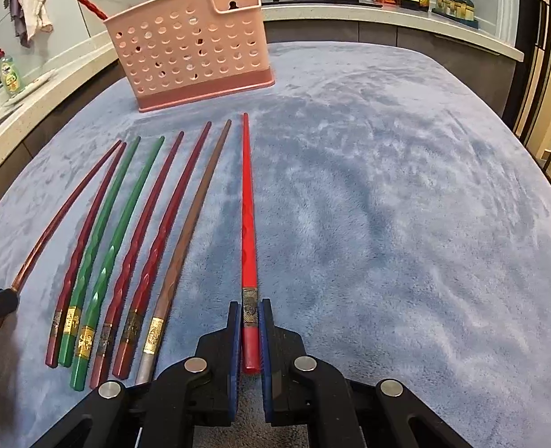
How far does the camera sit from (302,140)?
8.74 inches

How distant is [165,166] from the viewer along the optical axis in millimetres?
218

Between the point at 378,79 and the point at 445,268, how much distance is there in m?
0.275

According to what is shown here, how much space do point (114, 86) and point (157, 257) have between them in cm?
52.2

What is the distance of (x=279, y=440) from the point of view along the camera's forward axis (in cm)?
9.1

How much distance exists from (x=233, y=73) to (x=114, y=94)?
289mm

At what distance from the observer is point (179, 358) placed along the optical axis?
4.67 inches

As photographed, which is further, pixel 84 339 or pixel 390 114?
pixel 390 114

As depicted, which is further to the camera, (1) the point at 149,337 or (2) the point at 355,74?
(2) the point at 355,74

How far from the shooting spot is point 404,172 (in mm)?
187

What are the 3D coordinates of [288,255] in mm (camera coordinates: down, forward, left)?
(17, 152, -7)

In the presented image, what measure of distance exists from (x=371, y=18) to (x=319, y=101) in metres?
0.597

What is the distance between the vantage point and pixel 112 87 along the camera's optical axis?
0.468 metres

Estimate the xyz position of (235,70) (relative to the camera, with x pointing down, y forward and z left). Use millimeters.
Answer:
(-183, 293, 43)

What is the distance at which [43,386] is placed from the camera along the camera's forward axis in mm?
104

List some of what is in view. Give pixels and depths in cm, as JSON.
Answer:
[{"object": "bright red chopstick", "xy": [248, 219], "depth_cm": 16.6}]

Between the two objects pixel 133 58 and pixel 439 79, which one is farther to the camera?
pixel 439 79

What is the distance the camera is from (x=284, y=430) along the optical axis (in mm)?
94
